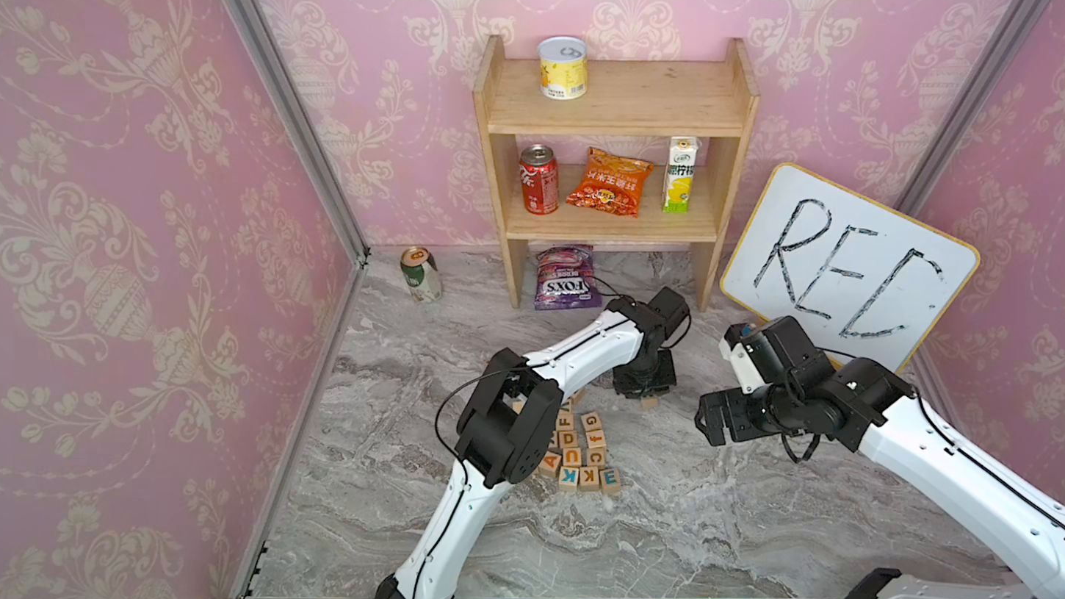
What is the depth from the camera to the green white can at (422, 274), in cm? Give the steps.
Edges: (414, 245), (430, 304)
True size ~ 12.1 cm
Size in the image = sqrt((430 - 414)**2 + (304 - 245)**2) = 61 px
Focal length ~ 550 px
Depth = focal length * true size / size in the image = 550 * 12.1 / 61 = 109.1 cm
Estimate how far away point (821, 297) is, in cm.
95.9
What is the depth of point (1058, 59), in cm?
80.2
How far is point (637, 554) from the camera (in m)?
0.827
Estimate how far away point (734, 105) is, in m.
0.832
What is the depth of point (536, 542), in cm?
84.1
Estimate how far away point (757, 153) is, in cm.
107.0
